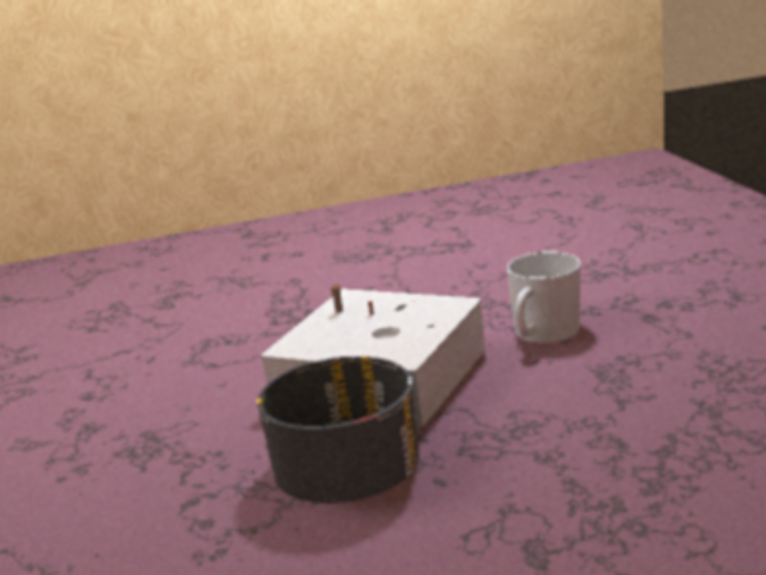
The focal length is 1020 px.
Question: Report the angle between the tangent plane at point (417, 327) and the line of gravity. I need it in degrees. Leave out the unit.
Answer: 90

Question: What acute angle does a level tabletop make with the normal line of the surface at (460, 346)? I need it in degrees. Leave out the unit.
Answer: 0

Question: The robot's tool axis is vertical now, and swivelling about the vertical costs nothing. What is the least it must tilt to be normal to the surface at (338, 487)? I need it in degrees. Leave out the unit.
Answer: 89

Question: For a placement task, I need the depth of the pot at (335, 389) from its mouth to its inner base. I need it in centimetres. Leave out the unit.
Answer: 7.3

